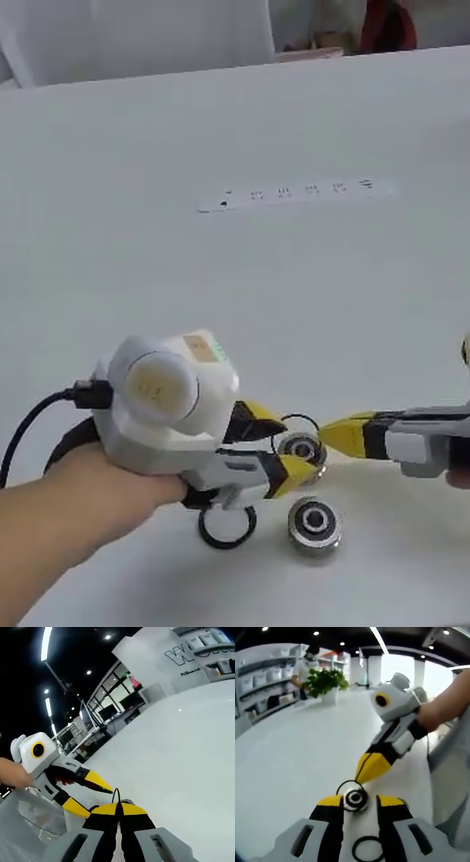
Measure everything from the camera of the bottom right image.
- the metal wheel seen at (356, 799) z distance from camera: 13.6 cm
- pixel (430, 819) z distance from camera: 10.1 cm
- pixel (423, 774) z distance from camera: 18.2 cm
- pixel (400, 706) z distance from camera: 14.8 cm
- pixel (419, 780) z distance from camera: 17.0 cm
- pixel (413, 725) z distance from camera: 13.1 cm
